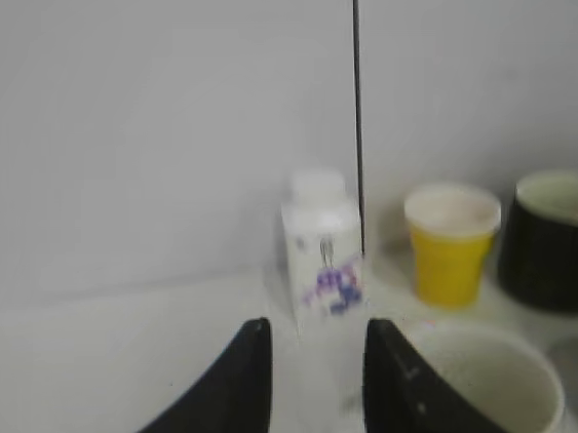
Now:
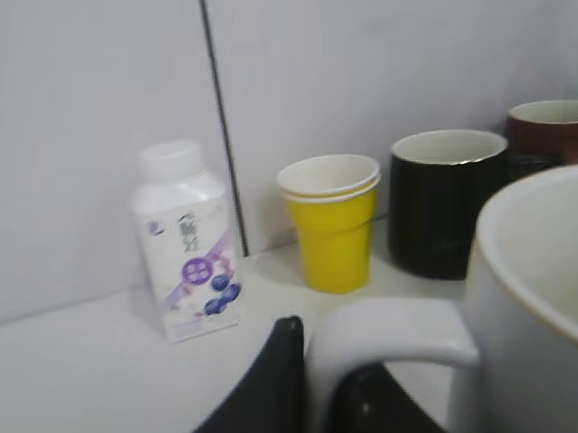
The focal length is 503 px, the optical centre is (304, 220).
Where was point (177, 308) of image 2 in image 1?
[309, 306]
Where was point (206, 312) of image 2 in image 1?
[332, 312]
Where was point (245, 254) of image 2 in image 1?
[363, 254]
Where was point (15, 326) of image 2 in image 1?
[178, 289]
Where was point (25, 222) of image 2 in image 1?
[194, 211]
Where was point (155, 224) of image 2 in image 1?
[302, 240]
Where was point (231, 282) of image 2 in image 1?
[355, 292]
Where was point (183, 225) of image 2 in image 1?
[323, 242]
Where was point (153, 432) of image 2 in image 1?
[288, 407]
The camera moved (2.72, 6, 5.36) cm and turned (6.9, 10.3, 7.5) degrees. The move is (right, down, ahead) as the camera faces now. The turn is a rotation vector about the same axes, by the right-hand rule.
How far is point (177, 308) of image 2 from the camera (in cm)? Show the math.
Match in image 1: (309, 306)
Lens distortion: small
With the camera's turn undone = (309, 306) rotated by (-6.9, -10.3, -7.5) degrees = (233, 376)
Shift in y = 376 - 308 = 68 px
Pixels from centre = 376 - 220 = 156 px
Depth = (focal length * move down - pixels from centre * move ahead) / shift = (503 * 6 - 156 * 5.36) / 68 = (3018 - 836.16) / 68 = 2181.84 / 68 = 32.1 cm
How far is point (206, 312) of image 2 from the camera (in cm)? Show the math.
Match in image 1: (332, 312)
Lens distortion: small
With the camera's turn undone = (332, 312) rotated by (-6.9, -10.3, -7.5) degrees = (257, 378)
Shift in y = 378 - 312 = 66 px
Pixels from centre = 378 - 220 = 158 px
Depth = (focal length * move down - pixels from centre * move ahead) / shift = (503 * 6 - 158 * 5.36) / 66 = (3018 - 846.88) / 66 = 2171.12 / 66 = 32.9 cm
